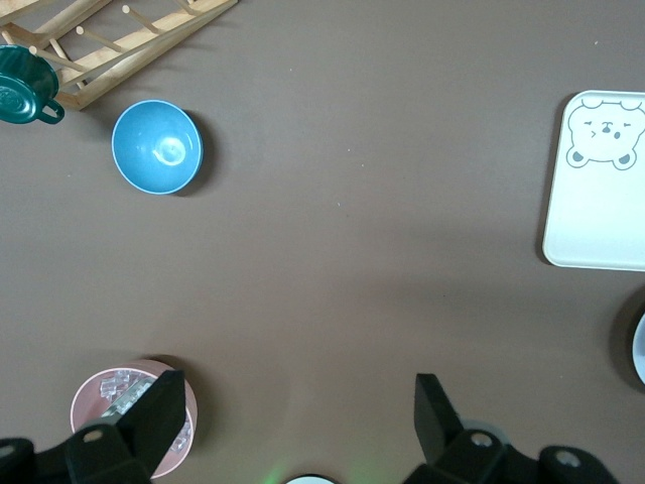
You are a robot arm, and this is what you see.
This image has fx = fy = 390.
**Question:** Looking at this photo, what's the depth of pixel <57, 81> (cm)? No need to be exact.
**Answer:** 52

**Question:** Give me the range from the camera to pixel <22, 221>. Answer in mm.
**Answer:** 658

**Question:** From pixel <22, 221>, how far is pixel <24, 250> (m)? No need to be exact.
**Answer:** 0.05

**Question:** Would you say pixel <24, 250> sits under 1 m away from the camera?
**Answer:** Yes

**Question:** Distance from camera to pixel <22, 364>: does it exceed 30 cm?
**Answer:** Yes

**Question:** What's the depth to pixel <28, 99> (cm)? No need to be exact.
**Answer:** 47

